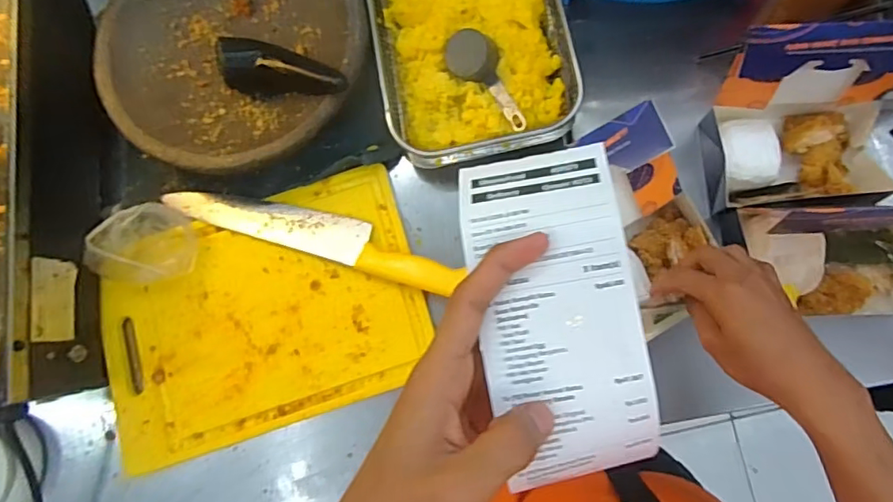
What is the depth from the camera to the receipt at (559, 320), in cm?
26.6
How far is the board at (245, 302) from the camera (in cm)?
60.0
